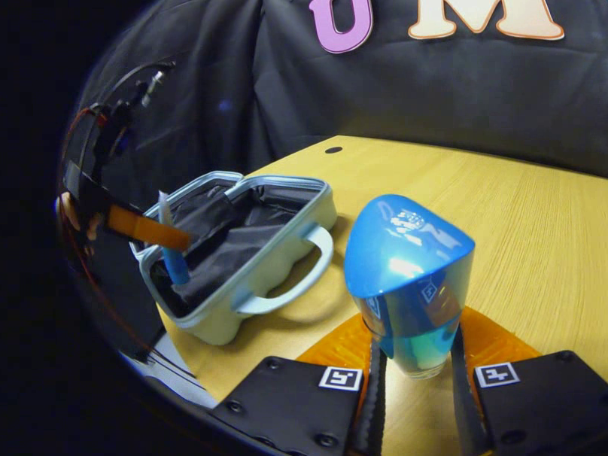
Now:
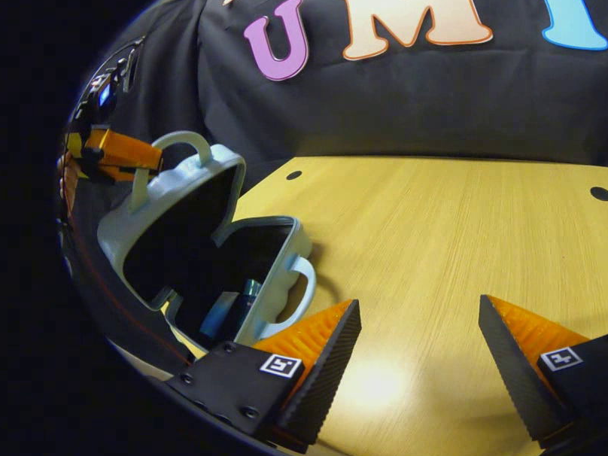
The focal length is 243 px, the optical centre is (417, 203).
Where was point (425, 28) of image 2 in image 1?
[496, 17]
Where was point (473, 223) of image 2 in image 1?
[527, 224]
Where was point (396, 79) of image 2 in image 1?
[460, 64]
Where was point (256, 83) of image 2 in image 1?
[314, 55]
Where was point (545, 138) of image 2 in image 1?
[606, 150]
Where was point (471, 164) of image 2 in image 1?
[527, 165]
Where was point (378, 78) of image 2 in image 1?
[441, 61]
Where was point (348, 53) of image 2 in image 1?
[413, 31]
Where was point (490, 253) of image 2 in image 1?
[544, 259]
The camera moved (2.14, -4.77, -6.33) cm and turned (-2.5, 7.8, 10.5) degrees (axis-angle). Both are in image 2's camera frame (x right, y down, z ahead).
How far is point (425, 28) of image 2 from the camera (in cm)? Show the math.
In image 1: (496, 17)
Lens distortion: too large to triangulate
Depth ~ 41.9 cm
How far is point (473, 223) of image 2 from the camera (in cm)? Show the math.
In image 1: (527, 224)
Lens distortion: too large to triangulate
Depth ~ 42.8 cm
